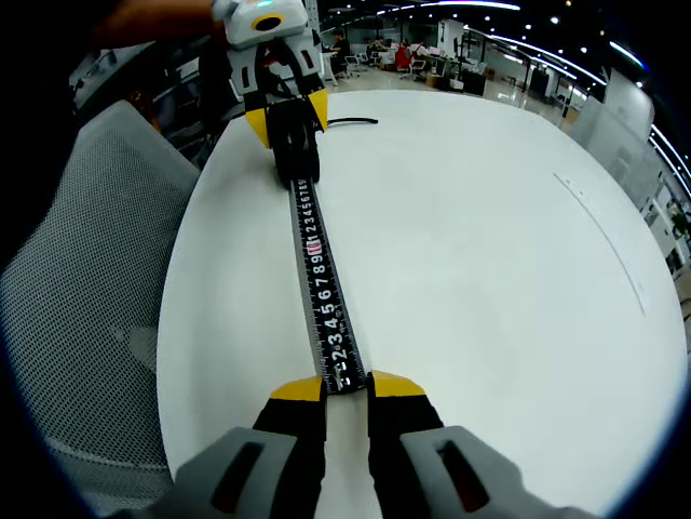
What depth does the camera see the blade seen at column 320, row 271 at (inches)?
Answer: Around 6.1 in.
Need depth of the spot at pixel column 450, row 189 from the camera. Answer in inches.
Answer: Depth: 8.7 in.
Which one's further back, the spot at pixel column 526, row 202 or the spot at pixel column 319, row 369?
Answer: The spot at pixel column 526, row 202, by depth.
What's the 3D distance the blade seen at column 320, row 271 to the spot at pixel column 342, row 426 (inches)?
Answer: It comes to 4.0 in.
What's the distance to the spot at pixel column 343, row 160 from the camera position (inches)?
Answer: The spot at pixel column 343, row 160 sits about 10.1 in away.
